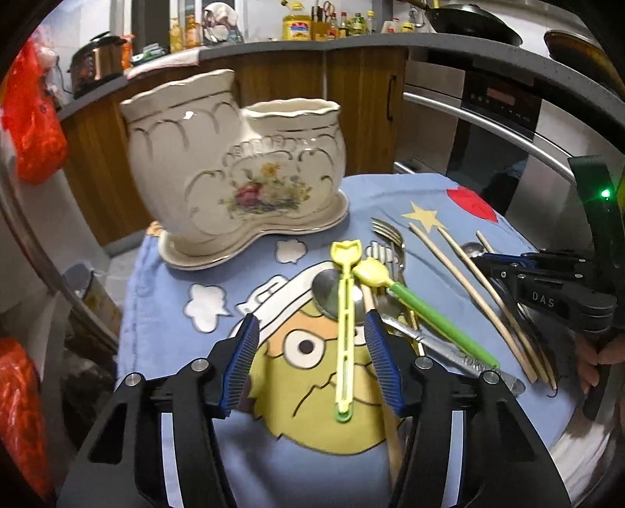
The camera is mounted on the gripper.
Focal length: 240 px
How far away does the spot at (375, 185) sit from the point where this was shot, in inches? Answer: 11.8in
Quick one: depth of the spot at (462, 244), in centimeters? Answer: 22.1cm
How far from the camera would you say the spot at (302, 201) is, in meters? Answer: 0.185m
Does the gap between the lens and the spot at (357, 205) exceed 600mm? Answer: no
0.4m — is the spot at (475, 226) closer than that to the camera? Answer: yes
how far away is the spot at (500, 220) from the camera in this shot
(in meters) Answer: 0.255m
